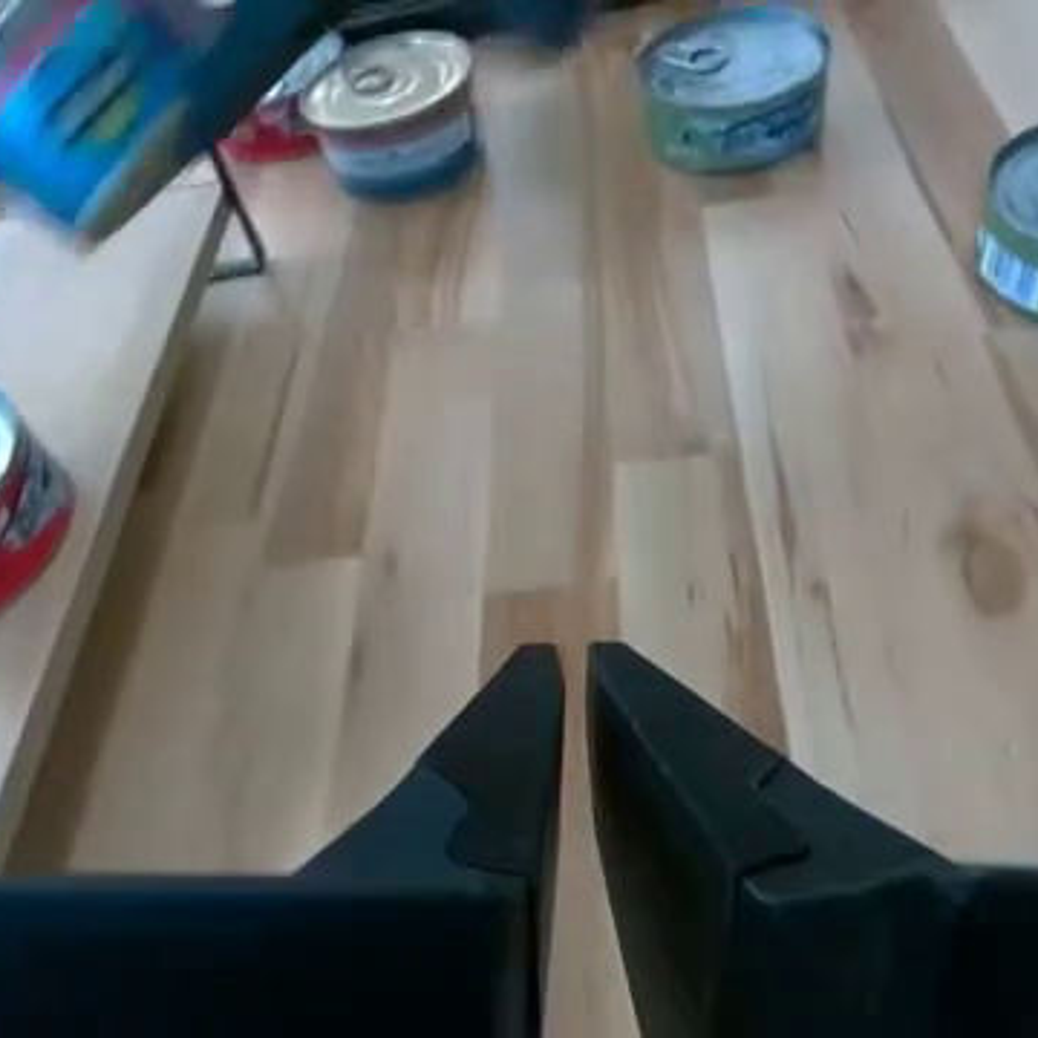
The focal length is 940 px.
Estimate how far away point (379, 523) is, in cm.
33.4
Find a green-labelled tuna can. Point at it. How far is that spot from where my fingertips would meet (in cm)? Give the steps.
Where the fingertips would meet: pixel (582, 691), depth ~ 11.0 cm
Green-labelled tuna can: pixel (730, 67), depth ~ 41.4 cm
Forward = object depth - fingertip depth = 41.4 - 11.0 = 30.4 cm
Right of the fingertips ~ 9.4 cm
Down from the fingertips ~ -22.4 cm
Total distance = sqrt(forward**2 + right**2 + down**2) = sqrt(30.4**2 + 9.4**2 + (-22.4)**2) = 38.9 cm
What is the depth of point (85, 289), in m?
0.387
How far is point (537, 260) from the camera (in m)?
0.408
